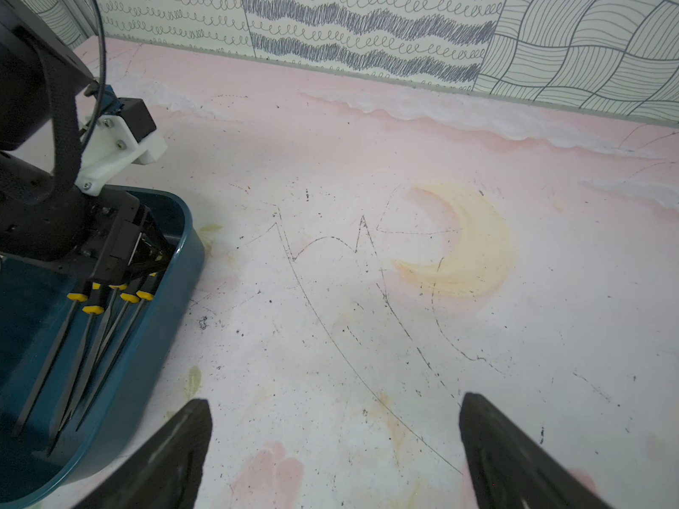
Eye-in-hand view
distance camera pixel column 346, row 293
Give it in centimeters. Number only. 30.9
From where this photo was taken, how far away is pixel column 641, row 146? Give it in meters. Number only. 0.406
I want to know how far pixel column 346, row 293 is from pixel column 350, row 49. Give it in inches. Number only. 16.6
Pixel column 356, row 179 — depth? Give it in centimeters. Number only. 38.5
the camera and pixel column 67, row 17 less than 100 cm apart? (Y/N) Y
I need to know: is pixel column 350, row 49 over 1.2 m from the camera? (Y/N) N
